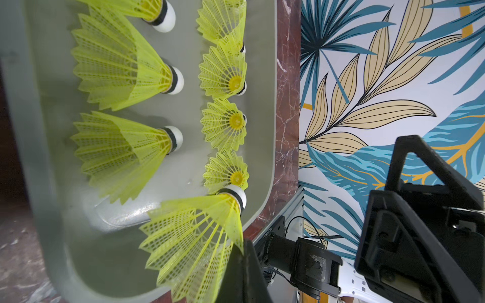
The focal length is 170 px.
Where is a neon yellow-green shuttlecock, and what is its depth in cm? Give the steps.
Location: (223, 121)
Opposite edges: (203, 125), (245, 124)
Apparent size = sqrt((245 - 203)^2 + (125 - 124)^2) = 42 px
Actual size ≈ 5.8 cm
Depth = focal length * actual size / apparent size = 170 * 5.8 / 42 = 23.5 cm
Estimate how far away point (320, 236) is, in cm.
66.1
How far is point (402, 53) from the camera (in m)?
0.456
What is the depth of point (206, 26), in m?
0.217
